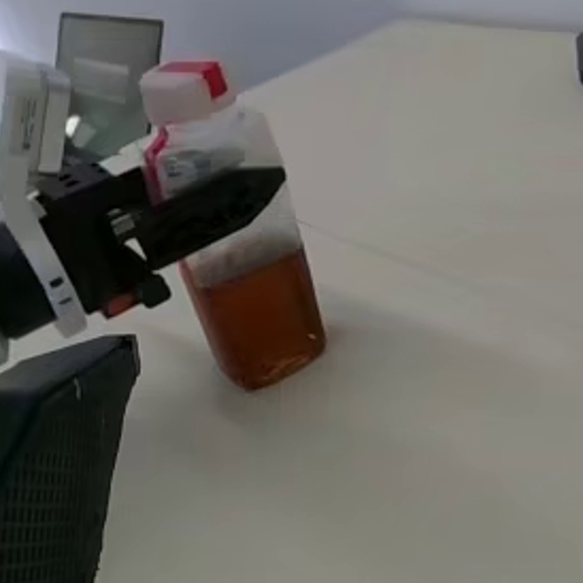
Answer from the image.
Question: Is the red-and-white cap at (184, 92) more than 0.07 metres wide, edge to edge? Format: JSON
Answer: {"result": false}

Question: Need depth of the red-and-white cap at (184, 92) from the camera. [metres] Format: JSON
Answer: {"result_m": 0.378}

